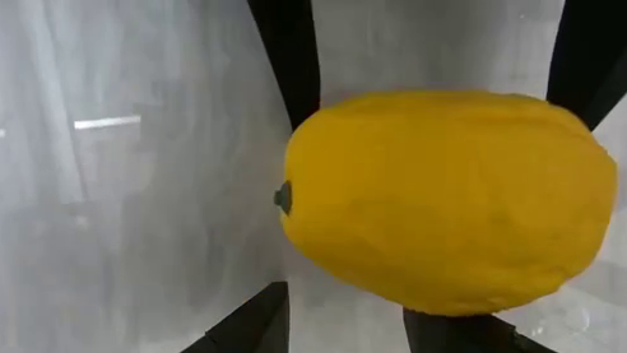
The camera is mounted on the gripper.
Question: Could you tell me the width of the yellow fruit? Tell me briefly.
Answer: Roughly 2.2 inches.

Question: Depth estimate for the yellow fruit, please. Tell me briefly.
Answer: Around 2.6 inches.

